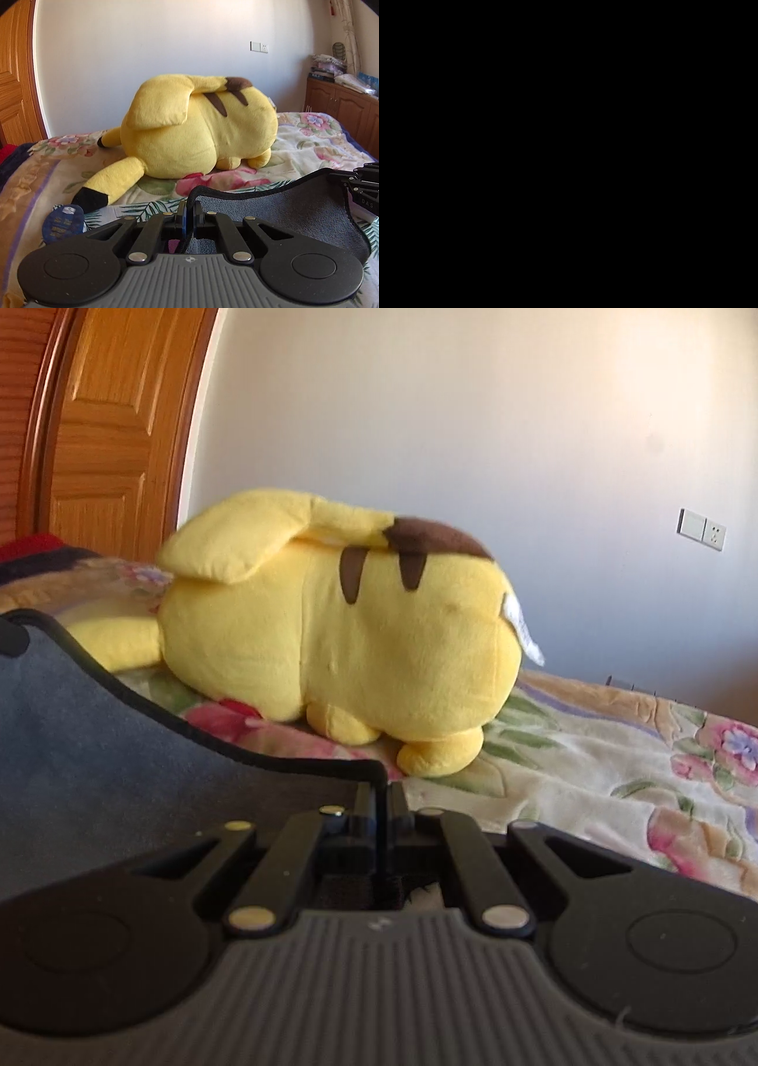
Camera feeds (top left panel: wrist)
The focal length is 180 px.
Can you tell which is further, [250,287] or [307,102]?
[307,102]

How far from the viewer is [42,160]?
0.396 m

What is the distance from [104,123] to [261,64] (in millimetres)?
1404

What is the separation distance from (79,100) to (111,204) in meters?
1.298

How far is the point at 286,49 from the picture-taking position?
1.158 metres

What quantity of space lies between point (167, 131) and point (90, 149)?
32.9cm

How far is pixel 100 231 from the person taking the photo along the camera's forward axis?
0.075 m

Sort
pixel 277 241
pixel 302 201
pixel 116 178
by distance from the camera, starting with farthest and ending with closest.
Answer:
pixel 116 178 > pixel 302 201 > pixel 277 241

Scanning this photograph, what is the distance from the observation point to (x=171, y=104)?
310 millimetres

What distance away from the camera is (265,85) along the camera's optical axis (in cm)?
132.8

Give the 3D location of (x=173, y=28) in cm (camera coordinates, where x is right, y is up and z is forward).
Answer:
(-13.4, 99.5, 100.5)

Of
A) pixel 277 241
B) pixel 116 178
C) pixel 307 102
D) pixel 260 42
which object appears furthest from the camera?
pixel 307 102

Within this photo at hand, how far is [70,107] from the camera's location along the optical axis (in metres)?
1.167

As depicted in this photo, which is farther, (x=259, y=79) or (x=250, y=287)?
(x=259, y=79)

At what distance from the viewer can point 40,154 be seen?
421mm

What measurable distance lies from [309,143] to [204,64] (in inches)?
39.71

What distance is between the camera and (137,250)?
6.2 centimetres

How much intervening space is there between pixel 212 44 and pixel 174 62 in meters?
0.333

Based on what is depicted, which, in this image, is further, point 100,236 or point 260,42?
point 260,42

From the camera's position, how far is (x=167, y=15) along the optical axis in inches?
37.06

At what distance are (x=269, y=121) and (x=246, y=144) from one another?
0.260ft

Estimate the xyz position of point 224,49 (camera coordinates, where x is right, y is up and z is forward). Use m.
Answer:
(0.251, 0.892, 1.139)

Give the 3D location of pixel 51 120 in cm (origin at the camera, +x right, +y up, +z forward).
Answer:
(-126.2, 39.6, 117.3)
